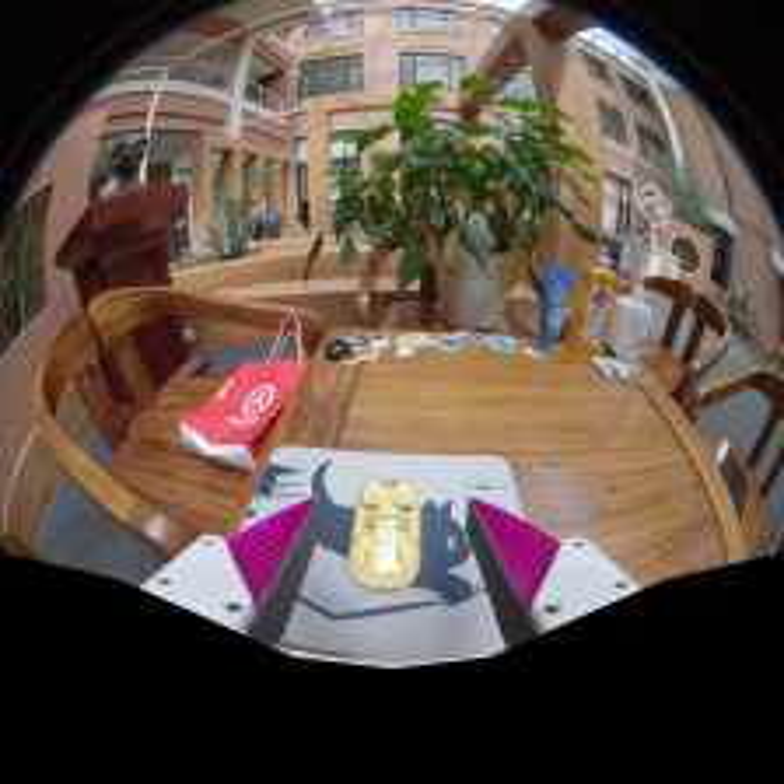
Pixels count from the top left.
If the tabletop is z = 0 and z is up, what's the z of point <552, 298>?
Around 101 mm
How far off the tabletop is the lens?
Around 245 mm
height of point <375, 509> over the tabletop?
Around 18 mm
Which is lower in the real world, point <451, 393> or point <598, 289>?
Point <451, 393>
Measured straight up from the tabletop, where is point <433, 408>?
Around 0 mm
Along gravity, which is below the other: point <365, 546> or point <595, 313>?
Point <365, 546>
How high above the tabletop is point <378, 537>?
Around 17 mm
